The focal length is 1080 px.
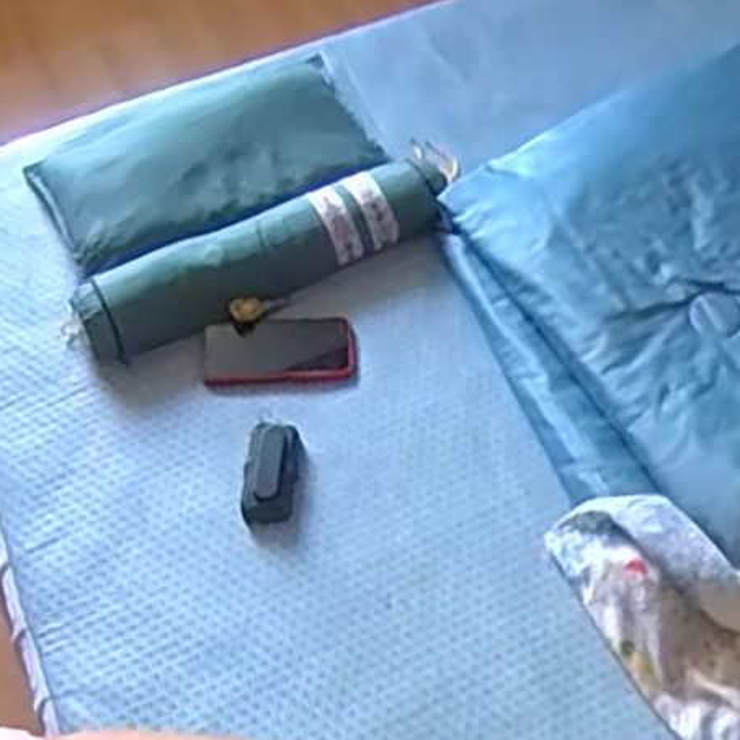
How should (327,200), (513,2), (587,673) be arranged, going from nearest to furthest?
(587,673) → (327,200) → (513,2)

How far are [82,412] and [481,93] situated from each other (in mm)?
659

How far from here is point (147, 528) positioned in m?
1.082

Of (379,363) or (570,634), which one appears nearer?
(570,634)

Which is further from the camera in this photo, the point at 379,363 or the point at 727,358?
the point at 379,363

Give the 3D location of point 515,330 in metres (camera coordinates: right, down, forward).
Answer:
(0.153, -0.041, 1.150)

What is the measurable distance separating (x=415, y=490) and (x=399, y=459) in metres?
0.040

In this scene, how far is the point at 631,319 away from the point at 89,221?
1.974ft

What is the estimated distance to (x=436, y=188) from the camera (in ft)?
4.168

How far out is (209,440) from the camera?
1.125 metres

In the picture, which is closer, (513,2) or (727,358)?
(727,358)

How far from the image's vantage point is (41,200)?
1.281 meters

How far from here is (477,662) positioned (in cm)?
100.0

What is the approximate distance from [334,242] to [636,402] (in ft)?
1.320

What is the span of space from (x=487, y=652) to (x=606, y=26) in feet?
3.036

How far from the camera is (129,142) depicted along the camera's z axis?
128.6 cm

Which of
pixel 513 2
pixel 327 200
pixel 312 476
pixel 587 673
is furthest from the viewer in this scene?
pixel 513 2

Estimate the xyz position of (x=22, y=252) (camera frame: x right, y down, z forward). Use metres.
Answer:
(-0.403, -0.136, 1.244)

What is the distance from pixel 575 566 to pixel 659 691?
131 millimetres

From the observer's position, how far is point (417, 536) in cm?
106.0

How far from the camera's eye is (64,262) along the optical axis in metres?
1.231

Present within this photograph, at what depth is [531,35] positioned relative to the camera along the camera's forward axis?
58.21 inches

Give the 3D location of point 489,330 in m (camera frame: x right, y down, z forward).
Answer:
(0.127, -0.042, 1.165)
